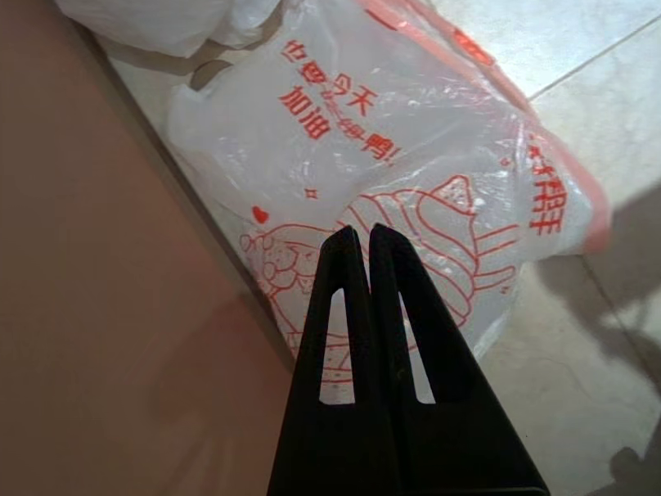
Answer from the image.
<question>Camera-to-surface at <256, 140> range? I need it in cm.</question>
<answer>42.1 cm</answer>
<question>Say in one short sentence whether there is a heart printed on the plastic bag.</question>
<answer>Yes, a small red heart is printed on it.</answer>
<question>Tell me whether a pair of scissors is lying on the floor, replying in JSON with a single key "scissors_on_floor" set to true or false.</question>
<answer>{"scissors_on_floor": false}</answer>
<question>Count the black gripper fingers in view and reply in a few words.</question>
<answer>Two black fingers.</answer>
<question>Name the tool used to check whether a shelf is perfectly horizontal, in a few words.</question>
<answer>A spirit level.</answer>
<question>If I'm looking through this camera, how far away is the new bag at pixel <383, 155>? I need it in cm.</question>
<answer>40.4 cm</answer>
